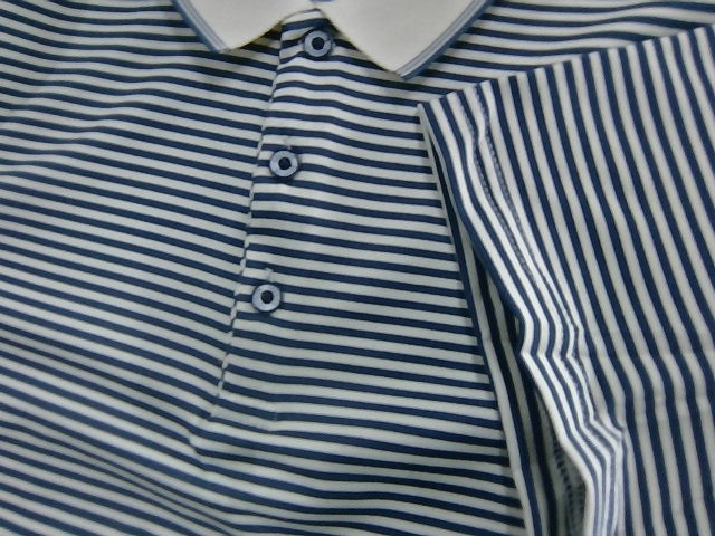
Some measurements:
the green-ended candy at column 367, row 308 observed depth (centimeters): not in this picture
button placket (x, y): column 274, row 168
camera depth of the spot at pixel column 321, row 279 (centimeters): 18.7
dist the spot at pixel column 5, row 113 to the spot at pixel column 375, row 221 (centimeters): 16.8
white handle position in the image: white handle not found
